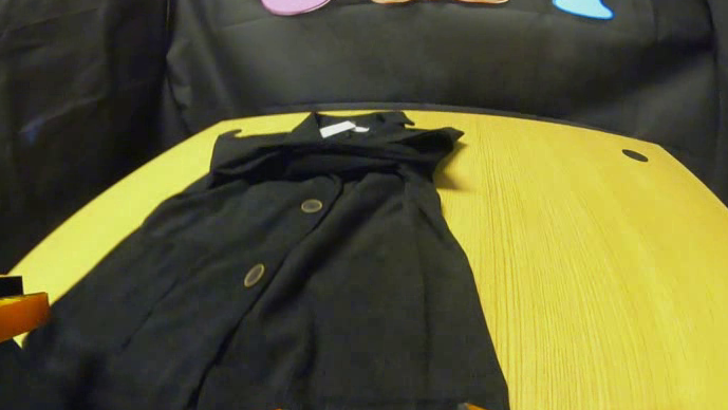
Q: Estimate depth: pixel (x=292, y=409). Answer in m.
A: Close to 0.159 meters.
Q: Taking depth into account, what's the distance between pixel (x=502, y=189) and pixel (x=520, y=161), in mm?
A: Just about 116 millimeters.
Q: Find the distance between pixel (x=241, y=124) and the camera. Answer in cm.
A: Close to 79.7 centimeters.
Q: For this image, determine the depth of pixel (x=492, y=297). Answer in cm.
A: Looks like 23.6 centimeters.
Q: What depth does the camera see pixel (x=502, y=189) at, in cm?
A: It's about 39.1 centimeters away.
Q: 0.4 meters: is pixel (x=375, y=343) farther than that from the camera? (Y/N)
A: N
